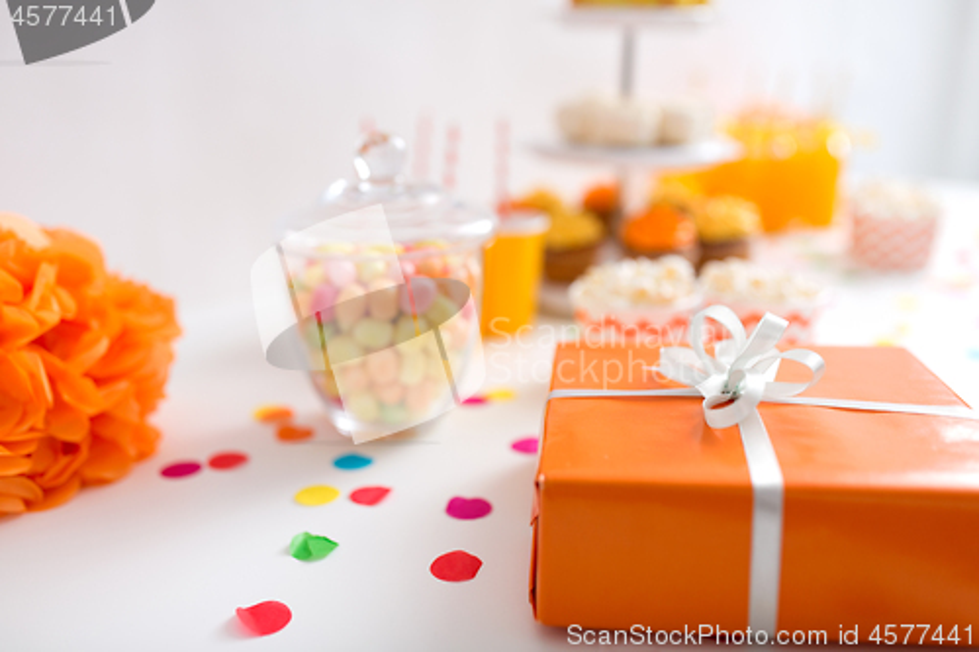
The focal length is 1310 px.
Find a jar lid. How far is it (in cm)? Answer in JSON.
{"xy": [396, 200], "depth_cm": 84.0}
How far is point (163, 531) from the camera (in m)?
0.772
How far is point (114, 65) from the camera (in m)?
0.986
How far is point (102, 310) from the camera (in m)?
0.806
